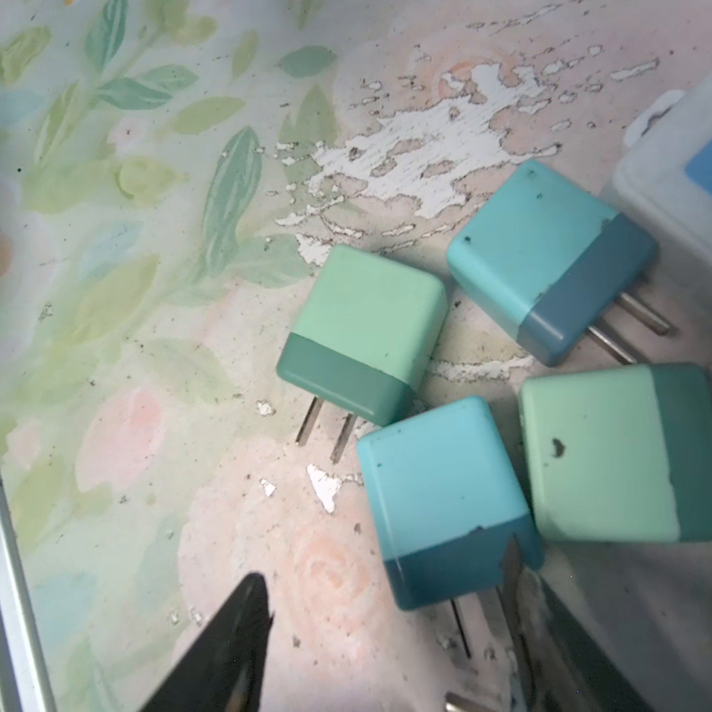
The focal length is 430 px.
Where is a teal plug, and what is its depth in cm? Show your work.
Pixel: (441, 470)
Opposite edges: (375, 528), (516, 479)
Apparent span = sqrt((516 - 375)^2 + (528 - 479)^2) = 149 px
Physical span: about 4.0 cm
Distance from the camera = focal length * physical span / apparent span = 430 * 4.0 / 149 = 11.5 cm
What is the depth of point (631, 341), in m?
0.138
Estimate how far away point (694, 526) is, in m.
0.101
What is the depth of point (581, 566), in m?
0.128
